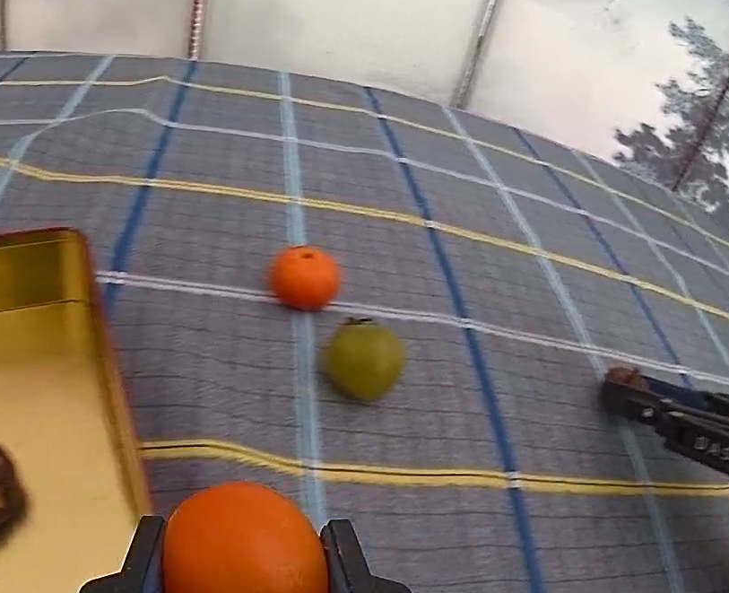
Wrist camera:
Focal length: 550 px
range to point x=435, y=214 - 44 cm
nearer the camera, point x=255, y=83 or point x=29, y=436 - point x=29, y=436
proximity winner point x=203, y=393 vs point x=495, y=394 - point x=203, y=393
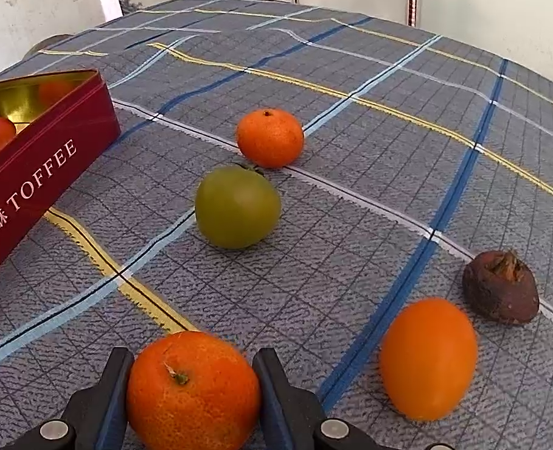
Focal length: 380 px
range to point x=463, y=436 - 11 cm
nearer the camera, point x=17, y=307 or point x=333, y=44 - point x=17, y=307
proximity winner point x=41, y=84 vs point x=258, y=13 - point x=41, y=84
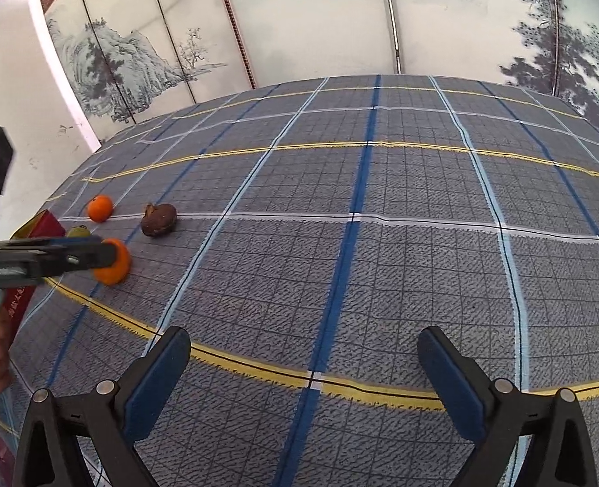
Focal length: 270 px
range to point x=399, y=374 - 11 cm
nearer the camera, point x=249, y=403 or point x=463, y=51 - point x=249, y=403
proximity winner point x=377, y=31 vs point x=279, y=316 - point x=279, y=316
